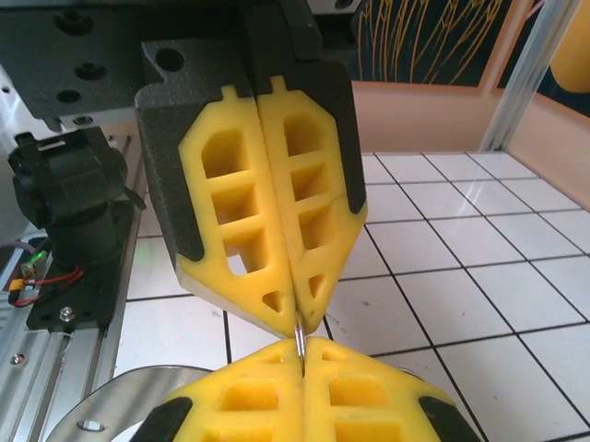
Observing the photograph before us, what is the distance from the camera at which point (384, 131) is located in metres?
0.742

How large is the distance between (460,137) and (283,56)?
814 mm

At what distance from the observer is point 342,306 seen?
1.286 feet

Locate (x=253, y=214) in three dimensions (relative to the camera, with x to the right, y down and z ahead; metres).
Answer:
(-0.010, -0.003, 0.090)

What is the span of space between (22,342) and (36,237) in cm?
15.5

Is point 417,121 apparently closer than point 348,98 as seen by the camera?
No

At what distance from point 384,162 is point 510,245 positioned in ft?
0.835

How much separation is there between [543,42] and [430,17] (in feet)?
0.790

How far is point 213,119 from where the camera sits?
0.265 ft

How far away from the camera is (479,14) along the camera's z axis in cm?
64.7

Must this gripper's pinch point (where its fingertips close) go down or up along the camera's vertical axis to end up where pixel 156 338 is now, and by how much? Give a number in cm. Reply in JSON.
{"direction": "down", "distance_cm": 7.2}

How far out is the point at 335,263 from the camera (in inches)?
3.80

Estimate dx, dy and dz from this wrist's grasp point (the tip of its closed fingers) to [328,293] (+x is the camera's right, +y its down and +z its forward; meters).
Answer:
(0.007, -0.016, 0.004)

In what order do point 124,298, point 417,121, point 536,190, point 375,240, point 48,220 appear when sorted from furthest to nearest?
1. point 417,121
2. point 536,190
3. point 375,240
4. point 124,298
5. point 48,220

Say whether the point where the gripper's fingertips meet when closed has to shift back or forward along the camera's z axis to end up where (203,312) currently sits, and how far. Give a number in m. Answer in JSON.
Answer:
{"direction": "forward", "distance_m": 0.274}

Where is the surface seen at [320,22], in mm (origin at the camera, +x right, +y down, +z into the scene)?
(8, -65, 115)

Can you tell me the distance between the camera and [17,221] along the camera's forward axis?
0.445 meters

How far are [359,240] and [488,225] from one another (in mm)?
211

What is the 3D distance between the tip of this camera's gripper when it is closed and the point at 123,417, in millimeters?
252

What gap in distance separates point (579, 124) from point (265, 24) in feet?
2.558

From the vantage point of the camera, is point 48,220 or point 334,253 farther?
point 48,220

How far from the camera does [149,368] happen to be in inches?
11.91

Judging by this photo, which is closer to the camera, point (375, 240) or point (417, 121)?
point (375, 240)

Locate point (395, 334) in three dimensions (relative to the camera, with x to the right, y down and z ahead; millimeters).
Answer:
(103, 112, 370)

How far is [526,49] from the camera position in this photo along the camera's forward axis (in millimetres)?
698

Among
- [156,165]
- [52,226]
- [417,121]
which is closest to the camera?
[156,165]

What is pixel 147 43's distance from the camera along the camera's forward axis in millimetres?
80
